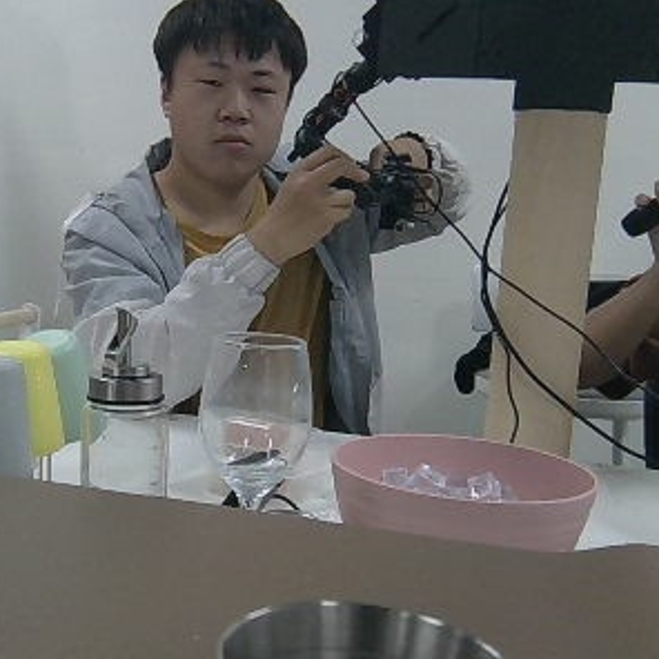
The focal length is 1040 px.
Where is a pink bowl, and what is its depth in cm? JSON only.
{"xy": [546, 475], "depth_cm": 81.8}
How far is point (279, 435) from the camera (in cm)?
68.9
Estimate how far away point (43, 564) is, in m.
0.513
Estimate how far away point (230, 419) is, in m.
0.691
